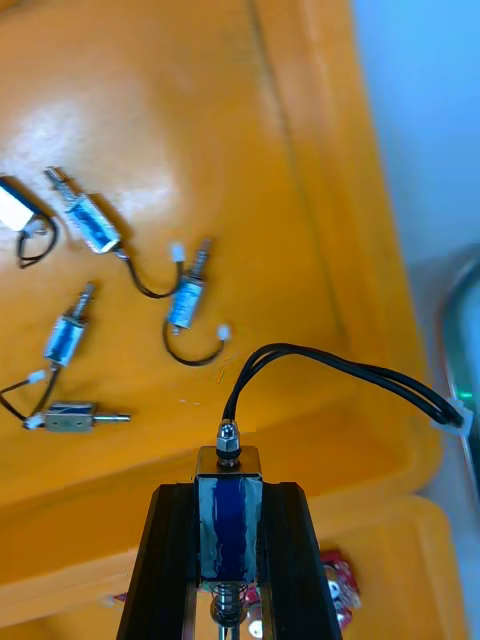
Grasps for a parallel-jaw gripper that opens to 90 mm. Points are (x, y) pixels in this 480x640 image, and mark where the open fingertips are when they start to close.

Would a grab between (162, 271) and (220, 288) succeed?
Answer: Yes

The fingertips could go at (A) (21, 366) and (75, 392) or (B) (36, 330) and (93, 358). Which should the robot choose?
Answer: B

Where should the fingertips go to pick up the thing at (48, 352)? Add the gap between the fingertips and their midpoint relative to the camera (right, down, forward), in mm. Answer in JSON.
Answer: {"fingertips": [[48, 306], [104, 336]], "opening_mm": 37, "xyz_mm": [-92, 7, 235]}

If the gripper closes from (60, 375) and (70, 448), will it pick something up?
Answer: Yes

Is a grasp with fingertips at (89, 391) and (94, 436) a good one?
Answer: Yes

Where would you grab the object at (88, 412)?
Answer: [[67, 388], [76, 438]]

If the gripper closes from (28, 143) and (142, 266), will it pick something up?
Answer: Yes

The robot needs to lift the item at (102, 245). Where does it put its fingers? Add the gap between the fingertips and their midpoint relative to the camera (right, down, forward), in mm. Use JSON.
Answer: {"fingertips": [[66, 239], [119, 191]], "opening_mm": 41, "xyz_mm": [-76, -52, 215]}

